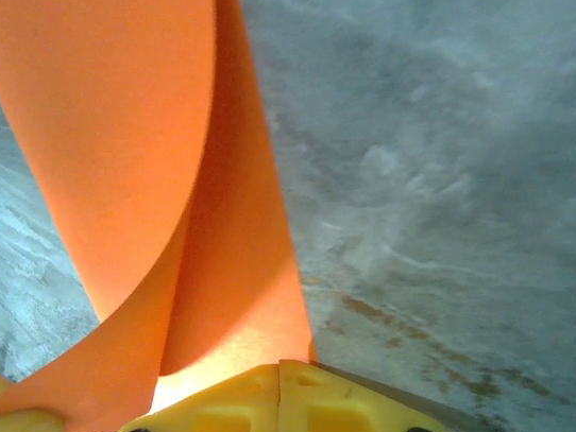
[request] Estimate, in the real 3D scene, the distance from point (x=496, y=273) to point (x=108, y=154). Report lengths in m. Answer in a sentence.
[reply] Measured in 3D, the distance from point (x=496, y=273) to point (x=108, y=154) is 0.091 m.
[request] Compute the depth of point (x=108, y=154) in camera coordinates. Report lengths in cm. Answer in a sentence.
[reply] Point (x=108, y=154) sits 10.4 cm from the camera.
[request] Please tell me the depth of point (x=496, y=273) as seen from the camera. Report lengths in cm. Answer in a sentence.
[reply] Point (x=496, y=273) appears at a camera distance of 5.8 cm.
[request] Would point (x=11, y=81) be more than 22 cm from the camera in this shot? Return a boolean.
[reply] false
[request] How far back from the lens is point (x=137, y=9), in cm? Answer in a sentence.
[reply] The z-distance from the camera to point (x=137, y=9) is 7.8 cm.
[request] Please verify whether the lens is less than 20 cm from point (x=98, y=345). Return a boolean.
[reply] true
